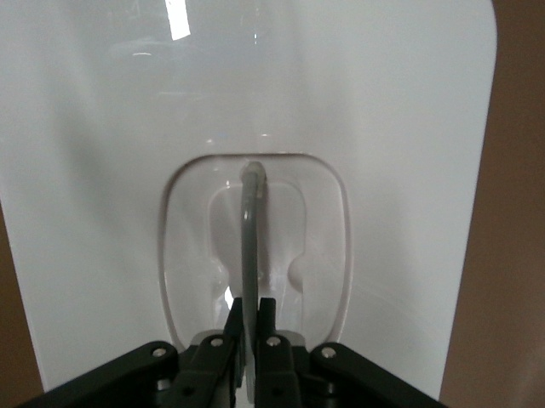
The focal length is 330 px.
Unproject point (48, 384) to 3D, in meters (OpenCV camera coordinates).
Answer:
(-0.145, 0.114, 0.210)

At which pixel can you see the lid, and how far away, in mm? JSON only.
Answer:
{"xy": [383, 128], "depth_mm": 180}

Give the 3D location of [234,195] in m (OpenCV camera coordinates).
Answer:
(-0.022, -0.007, 0.183)

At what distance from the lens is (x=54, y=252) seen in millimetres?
187

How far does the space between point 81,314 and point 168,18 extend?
0.174m

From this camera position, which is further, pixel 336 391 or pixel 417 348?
pixel 417 348

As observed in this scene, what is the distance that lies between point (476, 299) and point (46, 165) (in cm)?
45.7

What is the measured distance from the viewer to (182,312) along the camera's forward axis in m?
0.201

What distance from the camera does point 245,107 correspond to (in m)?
0.174

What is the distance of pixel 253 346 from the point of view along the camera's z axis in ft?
0.473

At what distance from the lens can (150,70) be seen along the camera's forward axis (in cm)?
16.5

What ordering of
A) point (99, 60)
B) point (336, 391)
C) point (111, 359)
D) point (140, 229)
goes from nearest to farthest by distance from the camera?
point (336, 391) < point (99, 60) < point (140, 229) < point (111, 359)

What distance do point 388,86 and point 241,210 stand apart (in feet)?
0.334

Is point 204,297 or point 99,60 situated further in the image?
point 204,297

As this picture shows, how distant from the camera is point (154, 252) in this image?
191mm

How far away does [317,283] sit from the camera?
0.201 metres

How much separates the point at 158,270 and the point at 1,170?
0.096 m

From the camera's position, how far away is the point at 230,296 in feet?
0.644
